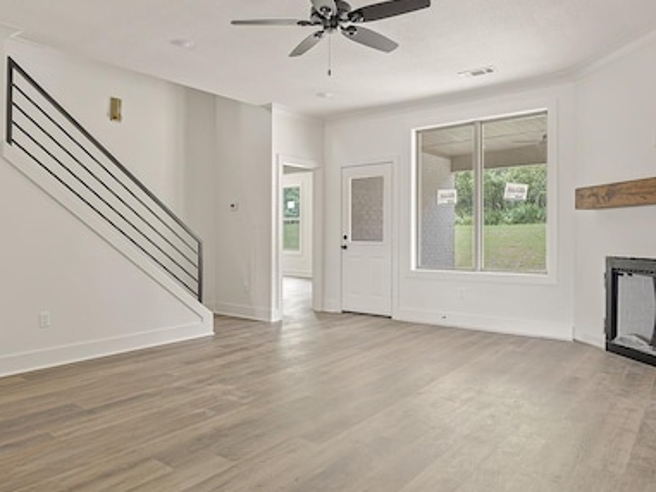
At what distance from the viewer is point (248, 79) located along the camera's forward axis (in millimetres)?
5592

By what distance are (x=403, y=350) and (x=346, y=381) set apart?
1270mm

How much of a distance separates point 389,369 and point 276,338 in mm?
1709

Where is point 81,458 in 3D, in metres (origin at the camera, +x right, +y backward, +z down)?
(-1.30, -2.54, 1.12)

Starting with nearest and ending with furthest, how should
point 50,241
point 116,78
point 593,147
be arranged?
1. point 50,241
2. point 593,147
3. point 116,78

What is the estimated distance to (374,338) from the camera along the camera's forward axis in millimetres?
5711

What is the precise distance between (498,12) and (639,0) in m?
1.02

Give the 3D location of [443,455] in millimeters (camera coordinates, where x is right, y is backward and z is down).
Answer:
(606, -2682, 1115)

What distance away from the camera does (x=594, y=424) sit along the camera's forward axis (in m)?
3.18

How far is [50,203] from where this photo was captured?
14.4ft

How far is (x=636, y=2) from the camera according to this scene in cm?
394

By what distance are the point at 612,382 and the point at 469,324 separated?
2.36 meters

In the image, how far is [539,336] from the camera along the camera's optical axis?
583 cm

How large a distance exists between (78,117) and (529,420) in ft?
18.8

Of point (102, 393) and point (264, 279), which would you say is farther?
point (264, 279)

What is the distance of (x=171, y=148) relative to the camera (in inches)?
277

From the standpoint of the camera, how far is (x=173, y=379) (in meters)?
4.01

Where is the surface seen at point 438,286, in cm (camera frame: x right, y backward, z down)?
(144, -669, 54)

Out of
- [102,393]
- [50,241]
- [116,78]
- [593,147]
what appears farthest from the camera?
[116,78]

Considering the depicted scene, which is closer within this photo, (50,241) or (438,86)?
(50,241)

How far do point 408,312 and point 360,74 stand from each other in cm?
322

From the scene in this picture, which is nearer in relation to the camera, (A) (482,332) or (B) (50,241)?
(B) (50,241)

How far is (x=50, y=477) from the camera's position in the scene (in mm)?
2337
